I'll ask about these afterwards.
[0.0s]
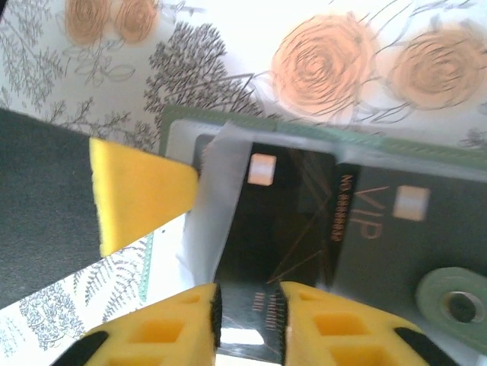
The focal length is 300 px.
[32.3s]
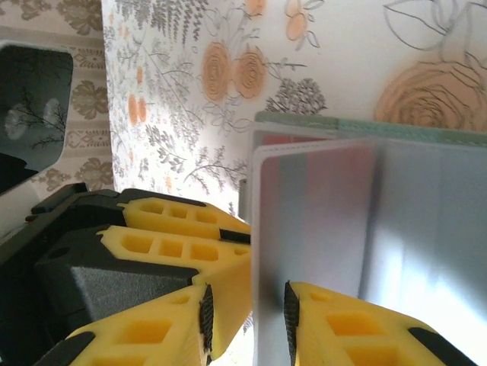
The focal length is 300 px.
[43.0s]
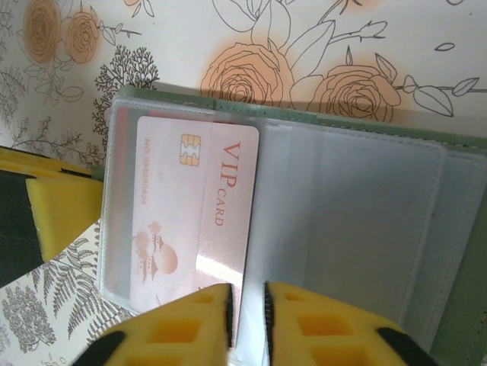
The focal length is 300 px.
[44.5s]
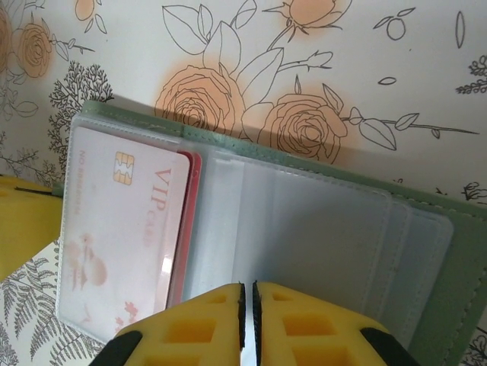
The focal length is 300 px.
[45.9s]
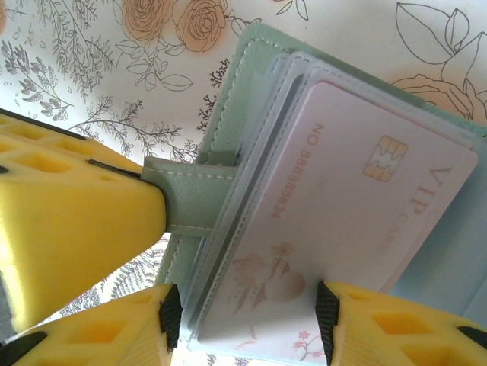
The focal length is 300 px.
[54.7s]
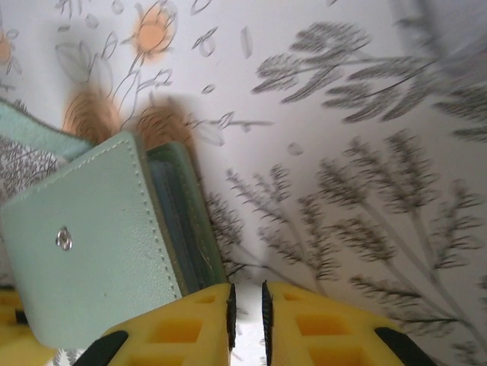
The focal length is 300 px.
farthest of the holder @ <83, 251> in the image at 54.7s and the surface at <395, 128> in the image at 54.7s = the holder @ <83, 251> in the image at 54.7s
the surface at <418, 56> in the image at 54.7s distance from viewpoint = 0.071 m
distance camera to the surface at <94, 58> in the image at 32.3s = 0.520 m
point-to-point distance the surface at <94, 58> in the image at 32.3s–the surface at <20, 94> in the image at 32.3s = 0.514 m
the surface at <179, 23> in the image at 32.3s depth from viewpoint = 0.244 m
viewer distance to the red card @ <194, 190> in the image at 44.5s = 0.102 m
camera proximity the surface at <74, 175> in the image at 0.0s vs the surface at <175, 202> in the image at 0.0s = the surface at <74, 175> in the image at 0.0s
